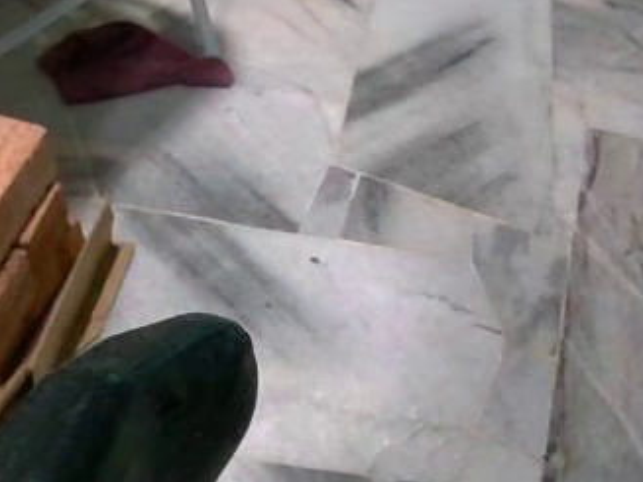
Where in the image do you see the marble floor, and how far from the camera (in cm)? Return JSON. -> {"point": [447, 213], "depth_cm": 106}
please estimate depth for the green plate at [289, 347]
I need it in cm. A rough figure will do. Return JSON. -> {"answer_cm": null}
